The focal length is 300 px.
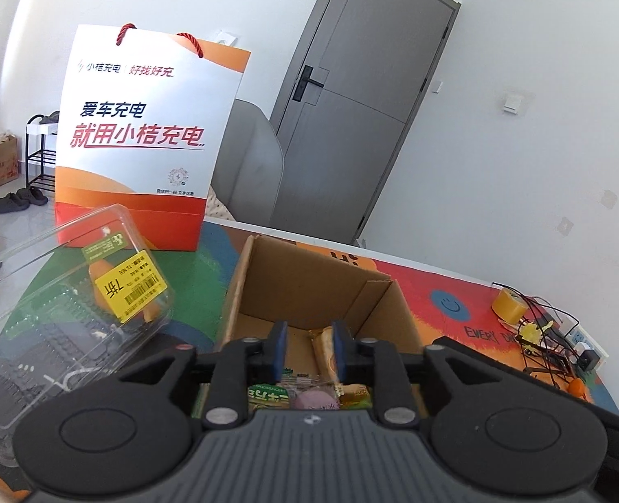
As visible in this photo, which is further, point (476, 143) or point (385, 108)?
point (385, 108)

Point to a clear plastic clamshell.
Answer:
(78,304)

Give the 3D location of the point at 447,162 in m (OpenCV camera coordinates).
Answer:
(0.725, -0.472, 1.436)

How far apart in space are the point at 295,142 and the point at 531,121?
4.419 ft

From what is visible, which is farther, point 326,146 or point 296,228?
point 296,228

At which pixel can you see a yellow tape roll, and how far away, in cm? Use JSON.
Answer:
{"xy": [508, 306], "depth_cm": 54.3}

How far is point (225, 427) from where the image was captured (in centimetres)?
5.6

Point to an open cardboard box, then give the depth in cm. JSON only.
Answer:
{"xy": [314, 280], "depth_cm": 30.0}

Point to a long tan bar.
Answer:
(325, 351)

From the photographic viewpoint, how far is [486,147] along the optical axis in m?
1.17

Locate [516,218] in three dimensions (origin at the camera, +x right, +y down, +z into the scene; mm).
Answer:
(798, -132, 971)

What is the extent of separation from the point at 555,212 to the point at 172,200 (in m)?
1.12

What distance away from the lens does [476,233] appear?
1168 millimetres

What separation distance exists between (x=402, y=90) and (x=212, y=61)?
181.0 cm

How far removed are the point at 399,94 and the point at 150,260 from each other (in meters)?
1.94

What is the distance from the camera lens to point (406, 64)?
160.7 centimetres

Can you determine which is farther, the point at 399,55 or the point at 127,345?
the point at 399,55

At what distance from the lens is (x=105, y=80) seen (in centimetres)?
21.9

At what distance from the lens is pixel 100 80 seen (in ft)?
0.71

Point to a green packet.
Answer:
(270, 398)

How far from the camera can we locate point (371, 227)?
82.50 inches

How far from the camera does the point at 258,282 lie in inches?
11.70
